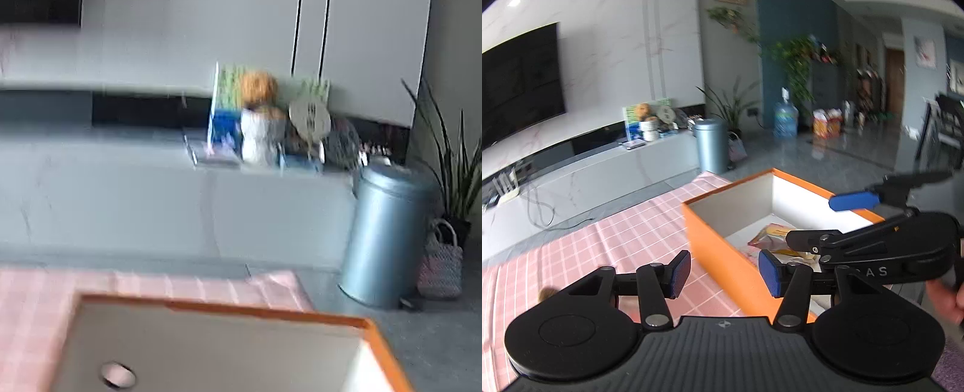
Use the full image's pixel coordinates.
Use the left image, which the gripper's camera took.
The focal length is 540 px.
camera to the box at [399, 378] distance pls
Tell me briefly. That's 0.31 meters.
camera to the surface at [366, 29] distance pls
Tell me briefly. That's 1.79 meters.
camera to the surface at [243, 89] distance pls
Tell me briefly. That's 1.72 meters.
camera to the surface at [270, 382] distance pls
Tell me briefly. That's 0.38 meters.
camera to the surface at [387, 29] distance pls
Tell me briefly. That's 1.80 meters.
